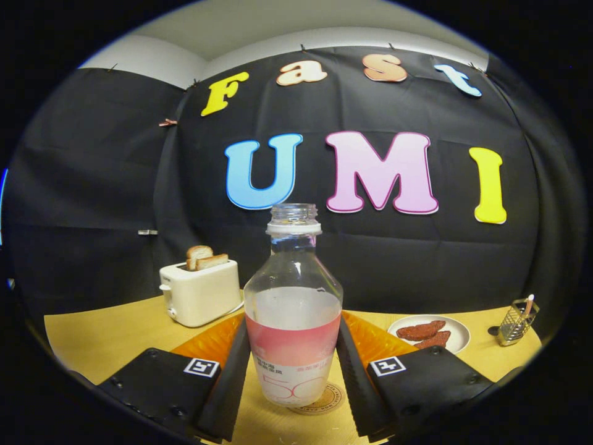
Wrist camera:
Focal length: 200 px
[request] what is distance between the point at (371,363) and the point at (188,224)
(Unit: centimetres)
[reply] 96.1 centimetres
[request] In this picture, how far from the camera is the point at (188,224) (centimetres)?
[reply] 85.5 centimetres
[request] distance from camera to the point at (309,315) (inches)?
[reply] 3.6 inches
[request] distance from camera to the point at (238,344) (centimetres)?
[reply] 9.0 centimetres
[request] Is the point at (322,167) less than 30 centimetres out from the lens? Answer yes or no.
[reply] No
